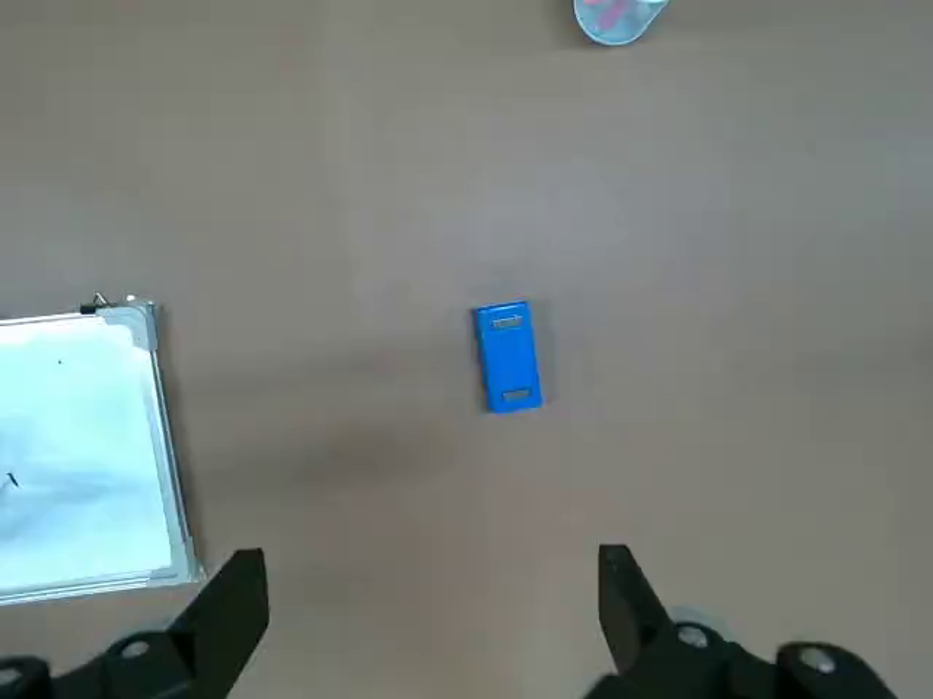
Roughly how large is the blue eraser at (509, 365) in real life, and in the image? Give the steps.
Actual span ~ 10.6 cm
Edges: (501, 305), (515, 409)
Span in pixels = sqrt((515 - 501)**2 + (409 - 305)**2) = 105 px
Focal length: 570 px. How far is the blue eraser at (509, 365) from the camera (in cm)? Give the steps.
Distance from the camera = focal length * actual span / span in pixels = 570 * 10.6 / 105 = 57.5 cm
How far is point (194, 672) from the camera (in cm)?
10.5
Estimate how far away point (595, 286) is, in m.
0.588
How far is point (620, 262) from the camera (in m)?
0.586
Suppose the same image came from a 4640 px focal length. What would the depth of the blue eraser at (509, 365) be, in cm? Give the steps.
Distance from the camera = focal length * actual span / span in pixels = 4640 * 10.6 / 105 = 468.4 cm
